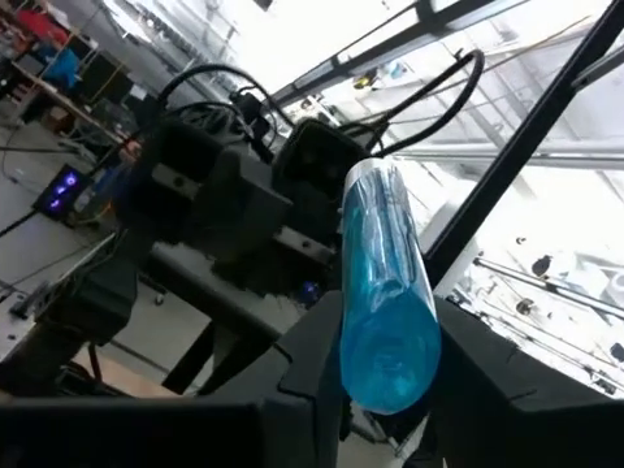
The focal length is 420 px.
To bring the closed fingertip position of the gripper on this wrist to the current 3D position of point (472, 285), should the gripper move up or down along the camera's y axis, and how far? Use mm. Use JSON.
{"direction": "down", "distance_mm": 532}

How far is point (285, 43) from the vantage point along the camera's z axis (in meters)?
4.321

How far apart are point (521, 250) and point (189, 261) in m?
4.276

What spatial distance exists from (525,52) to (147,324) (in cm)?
327.9

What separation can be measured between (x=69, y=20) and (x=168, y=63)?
3.205 feet

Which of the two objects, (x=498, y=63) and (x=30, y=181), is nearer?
(x=498, y=63)

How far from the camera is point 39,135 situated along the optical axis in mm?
4864

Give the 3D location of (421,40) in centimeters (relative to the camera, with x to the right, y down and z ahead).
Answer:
(58.2, -101.9, 218.6)

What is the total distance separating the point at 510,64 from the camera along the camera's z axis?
9.899 ft

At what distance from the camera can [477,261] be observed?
4355 mm

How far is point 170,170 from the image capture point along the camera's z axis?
233 millimetres

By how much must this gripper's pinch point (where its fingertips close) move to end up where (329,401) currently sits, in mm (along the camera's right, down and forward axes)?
(-15, 10, -34)

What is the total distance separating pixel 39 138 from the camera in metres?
4.827

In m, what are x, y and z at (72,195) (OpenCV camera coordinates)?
(-2.041, -0.326, 3.740)

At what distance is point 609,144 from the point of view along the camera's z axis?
270.8 centimetres

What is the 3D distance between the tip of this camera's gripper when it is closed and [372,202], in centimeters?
3.1

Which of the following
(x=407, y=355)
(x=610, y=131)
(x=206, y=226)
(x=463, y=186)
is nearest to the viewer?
(x=407, y=355)

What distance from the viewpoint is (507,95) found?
3.246 metres

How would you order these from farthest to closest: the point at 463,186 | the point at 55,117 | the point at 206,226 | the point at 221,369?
the point at 55,117, the point at 463,186, the point at 221,369, the point at 206,226

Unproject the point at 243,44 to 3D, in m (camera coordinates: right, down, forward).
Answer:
(-0.738, -2.073, 4.685)

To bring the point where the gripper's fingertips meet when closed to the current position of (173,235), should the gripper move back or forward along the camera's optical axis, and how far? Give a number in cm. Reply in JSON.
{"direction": "forward", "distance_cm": 11.9}

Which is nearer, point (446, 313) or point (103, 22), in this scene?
point (446, 313)

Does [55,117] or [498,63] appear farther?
[55,117]

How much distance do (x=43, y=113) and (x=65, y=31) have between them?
87.5 centimetres

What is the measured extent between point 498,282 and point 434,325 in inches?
184.04

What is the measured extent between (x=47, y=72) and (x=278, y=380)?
17.707 ft

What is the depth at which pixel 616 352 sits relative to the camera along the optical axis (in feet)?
12.550
